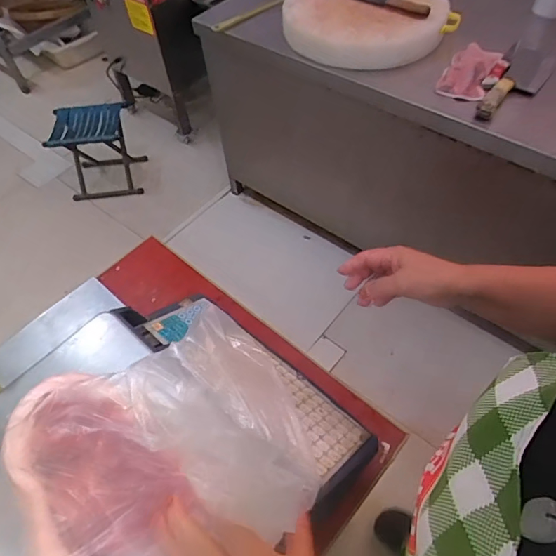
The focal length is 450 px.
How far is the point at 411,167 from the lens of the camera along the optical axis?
4.128 ft

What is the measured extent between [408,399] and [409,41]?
111.5cm

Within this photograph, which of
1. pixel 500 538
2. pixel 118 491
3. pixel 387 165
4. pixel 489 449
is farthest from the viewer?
pixel 387 165

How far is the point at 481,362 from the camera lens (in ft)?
4.818

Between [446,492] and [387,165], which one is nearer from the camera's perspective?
[446,492]

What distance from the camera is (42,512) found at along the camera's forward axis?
15.03 inches

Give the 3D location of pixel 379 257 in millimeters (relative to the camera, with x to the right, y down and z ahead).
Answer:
(121, -25, 530)

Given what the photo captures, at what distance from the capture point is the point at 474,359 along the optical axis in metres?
1.471

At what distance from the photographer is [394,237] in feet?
5.190

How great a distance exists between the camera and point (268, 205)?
6.574 ft

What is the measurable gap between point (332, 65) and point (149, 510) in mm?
1161

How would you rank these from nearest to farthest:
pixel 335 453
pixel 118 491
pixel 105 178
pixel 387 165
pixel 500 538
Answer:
pixel 500 538 < pixel 118 491 < pixel 335 453 < pixel 387 165 < pixel 105 178

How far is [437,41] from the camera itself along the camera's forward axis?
1.193m

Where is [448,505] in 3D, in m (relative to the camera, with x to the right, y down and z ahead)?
(0.121, 0.162, 0.316)

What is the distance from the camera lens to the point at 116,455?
1.288ft

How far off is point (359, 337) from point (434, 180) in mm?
575

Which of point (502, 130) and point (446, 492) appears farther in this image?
point (502, 130)

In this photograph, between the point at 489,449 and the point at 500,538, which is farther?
the point at 489,449

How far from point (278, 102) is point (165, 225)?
0.850 metres

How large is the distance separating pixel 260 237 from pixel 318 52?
78.2 centimetres

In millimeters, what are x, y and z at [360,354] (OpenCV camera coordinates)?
(287, 265, 1548)

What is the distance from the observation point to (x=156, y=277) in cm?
82.5

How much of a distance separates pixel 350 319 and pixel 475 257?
48.6cm
